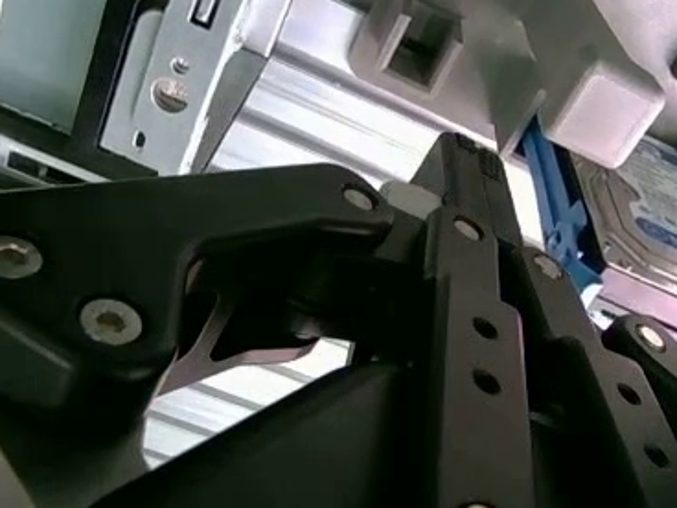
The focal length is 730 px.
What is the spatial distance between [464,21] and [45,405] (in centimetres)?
30.1

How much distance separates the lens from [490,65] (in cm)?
34.5

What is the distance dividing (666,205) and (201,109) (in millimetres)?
190

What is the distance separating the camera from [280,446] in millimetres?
74

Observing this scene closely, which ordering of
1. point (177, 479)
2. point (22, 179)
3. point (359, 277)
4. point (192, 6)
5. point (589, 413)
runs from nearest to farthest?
point (177, 479)
point (589, 413)
point (359, 277)
point (192, 6)
point (22, 179)

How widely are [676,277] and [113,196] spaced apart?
201 mm

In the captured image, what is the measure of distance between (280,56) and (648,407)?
0.991 feet

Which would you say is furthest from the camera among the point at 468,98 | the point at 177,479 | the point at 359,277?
the point at 468,98

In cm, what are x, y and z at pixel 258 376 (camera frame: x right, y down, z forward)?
(-5.1, 7.9, 48.5)

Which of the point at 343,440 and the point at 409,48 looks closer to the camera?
the point at 343,440

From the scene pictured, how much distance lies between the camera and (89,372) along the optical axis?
71 mm

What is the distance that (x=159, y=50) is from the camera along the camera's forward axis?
7.27 inches

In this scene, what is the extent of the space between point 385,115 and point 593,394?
0.295 m

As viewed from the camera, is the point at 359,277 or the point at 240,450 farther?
the point at 359,277

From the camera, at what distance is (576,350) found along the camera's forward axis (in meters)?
0.099

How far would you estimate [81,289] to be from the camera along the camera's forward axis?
0.078 meters

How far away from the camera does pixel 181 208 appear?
97 millimetres

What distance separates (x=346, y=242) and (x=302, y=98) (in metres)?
0.274

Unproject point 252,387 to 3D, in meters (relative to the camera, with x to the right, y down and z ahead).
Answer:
(-0.055, 0.087, 0.491)

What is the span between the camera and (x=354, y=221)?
0.111 m

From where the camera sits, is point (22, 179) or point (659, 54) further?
point (659, 54)

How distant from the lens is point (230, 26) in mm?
179

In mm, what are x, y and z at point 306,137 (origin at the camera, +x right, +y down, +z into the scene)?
(-16, -62, 385)
